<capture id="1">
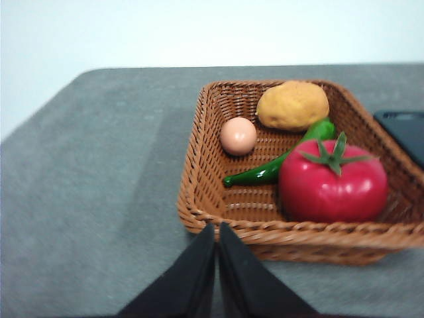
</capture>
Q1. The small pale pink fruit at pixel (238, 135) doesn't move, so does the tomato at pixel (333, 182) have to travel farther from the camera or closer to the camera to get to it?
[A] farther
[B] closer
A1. A

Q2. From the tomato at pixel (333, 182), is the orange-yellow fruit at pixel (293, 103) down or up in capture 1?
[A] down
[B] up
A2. B

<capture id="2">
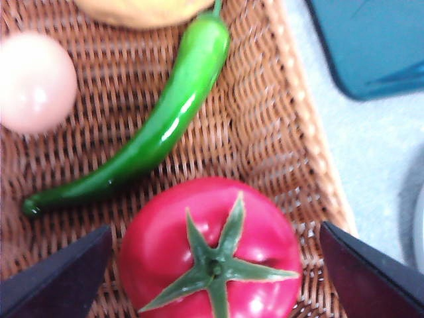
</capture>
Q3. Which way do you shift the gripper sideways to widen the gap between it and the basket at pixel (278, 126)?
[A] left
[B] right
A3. A

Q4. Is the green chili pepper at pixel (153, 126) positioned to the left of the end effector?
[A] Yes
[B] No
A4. A

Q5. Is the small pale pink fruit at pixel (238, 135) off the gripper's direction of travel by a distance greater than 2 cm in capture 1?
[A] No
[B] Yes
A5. B

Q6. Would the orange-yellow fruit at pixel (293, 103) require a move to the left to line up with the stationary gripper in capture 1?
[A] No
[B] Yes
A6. B

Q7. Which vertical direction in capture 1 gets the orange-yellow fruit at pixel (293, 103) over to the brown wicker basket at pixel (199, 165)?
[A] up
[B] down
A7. B

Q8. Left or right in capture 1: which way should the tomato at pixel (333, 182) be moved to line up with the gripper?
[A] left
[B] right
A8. A

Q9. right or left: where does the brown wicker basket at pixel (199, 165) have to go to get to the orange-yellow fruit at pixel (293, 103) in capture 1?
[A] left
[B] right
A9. B

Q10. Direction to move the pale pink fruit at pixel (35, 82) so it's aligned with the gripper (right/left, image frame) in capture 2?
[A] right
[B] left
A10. A

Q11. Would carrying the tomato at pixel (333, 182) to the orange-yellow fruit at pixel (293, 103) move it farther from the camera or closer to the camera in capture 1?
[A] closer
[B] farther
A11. B

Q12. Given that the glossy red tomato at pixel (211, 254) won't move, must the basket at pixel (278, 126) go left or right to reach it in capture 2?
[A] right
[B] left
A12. B

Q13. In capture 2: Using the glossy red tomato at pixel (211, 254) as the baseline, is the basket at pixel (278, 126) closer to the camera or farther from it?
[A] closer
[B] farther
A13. B

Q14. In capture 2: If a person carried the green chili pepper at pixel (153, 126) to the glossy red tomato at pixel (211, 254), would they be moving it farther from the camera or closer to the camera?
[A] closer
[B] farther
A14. A

